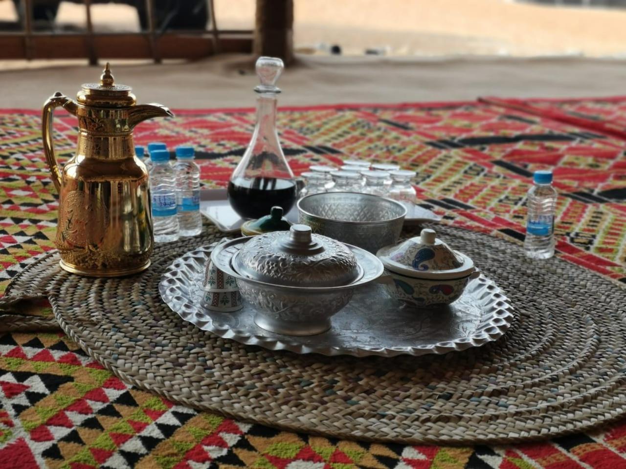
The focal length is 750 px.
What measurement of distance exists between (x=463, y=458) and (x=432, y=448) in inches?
1.2

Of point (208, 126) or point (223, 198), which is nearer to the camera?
point (223, 198)

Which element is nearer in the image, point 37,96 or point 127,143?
point 127,143

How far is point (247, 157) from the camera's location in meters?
1.32

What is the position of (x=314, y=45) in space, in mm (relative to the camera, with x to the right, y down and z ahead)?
(11, -1249, 4957)

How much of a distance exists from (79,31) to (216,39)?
0.71m

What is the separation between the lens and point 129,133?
3.52ft

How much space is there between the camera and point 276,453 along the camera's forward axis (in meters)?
0.73

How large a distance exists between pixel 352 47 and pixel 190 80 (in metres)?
2.33

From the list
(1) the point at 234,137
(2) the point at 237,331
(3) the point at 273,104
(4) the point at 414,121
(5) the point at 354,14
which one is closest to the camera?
(2) the point at 237,331

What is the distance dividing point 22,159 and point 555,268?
4.26 feet

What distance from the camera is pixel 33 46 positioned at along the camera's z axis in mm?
3623

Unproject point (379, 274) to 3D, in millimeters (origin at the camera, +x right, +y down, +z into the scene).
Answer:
(79, 47, 889)

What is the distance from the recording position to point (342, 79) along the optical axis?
12.0ft

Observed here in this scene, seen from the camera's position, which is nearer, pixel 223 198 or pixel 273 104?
pixel 273 104

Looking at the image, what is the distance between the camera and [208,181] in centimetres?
179

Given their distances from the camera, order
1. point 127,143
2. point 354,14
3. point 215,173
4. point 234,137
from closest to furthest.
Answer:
point 127,143
point 215,173
point 234,137
point 354,14

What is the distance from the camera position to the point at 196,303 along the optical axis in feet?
3.18

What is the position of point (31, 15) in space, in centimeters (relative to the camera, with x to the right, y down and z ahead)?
(-137, -106, 364)

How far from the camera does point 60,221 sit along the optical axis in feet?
3.55

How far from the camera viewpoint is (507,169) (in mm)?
2164

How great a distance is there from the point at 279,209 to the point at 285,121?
1.52 metres

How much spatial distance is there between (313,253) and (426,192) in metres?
1.05
